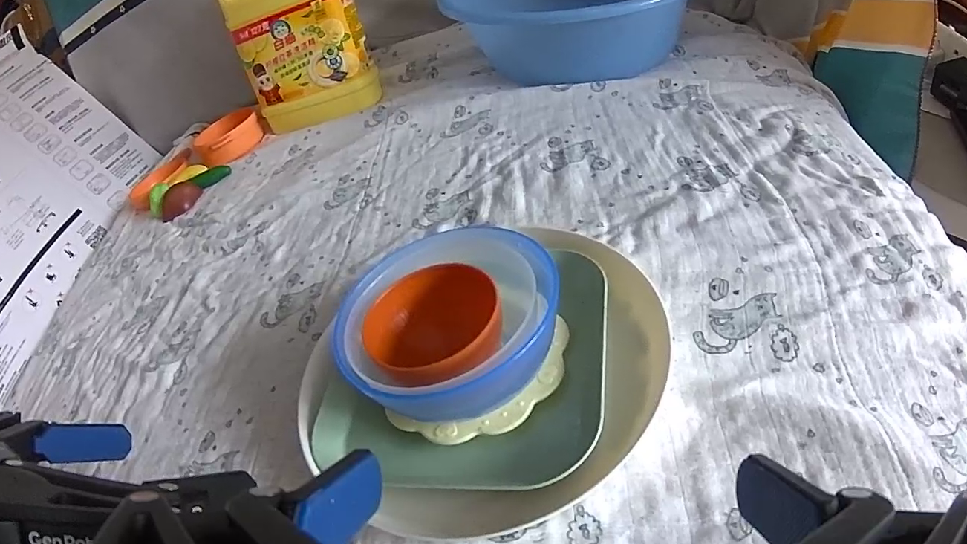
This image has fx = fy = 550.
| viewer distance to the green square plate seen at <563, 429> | 22.6 centimeters |
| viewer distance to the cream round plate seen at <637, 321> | 26.5 centimeters |
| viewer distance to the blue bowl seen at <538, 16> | 40.1 centimeters |
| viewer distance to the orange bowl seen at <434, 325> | 25.5 centimeters |
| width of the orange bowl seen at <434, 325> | 6.4 centimeters |
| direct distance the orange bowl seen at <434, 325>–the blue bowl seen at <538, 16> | 29.3 centimeters |
